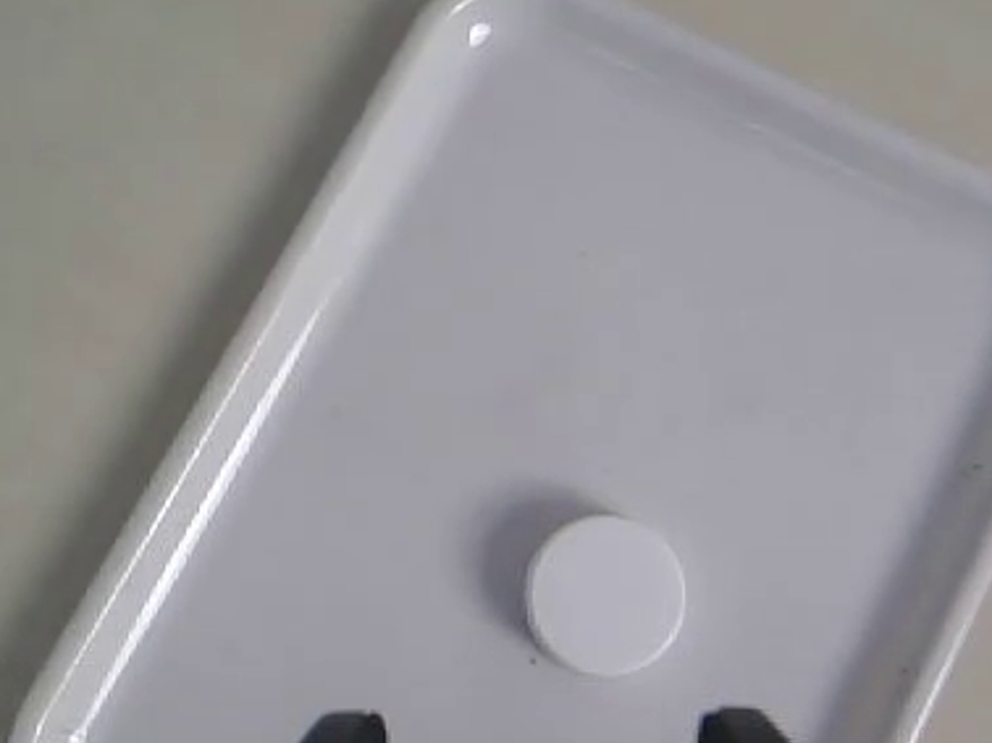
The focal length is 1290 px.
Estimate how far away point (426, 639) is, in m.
0.329
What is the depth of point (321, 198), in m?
0.342
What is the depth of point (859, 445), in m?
0.335
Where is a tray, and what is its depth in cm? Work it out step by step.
Location: (602, 269)
Endpoints: (225, 359), (911, 740)
Size in pixels = sqrt((911 - 225)**2 + (740 - 359)**2) = 785 px
Physical size ~ 19.7 cm
Distance = focal length * physical size / size in pixels = 1290 * 19.7 / 785 = 32.4 cm
